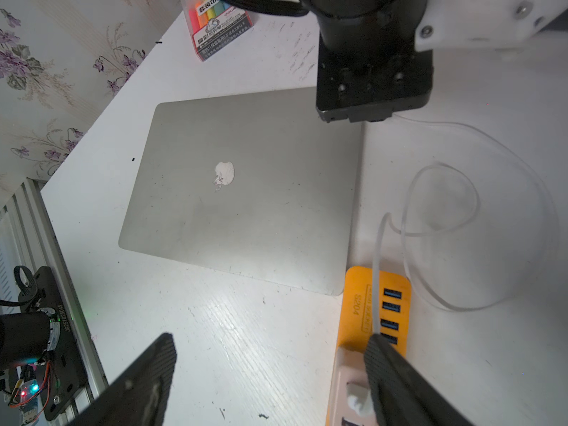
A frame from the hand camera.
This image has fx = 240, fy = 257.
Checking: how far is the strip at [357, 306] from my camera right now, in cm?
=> 20.2 centimetres
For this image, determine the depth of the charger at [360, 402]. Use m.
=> 0.141 metres
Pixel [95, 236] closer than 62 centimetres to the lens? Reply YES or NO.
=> YES
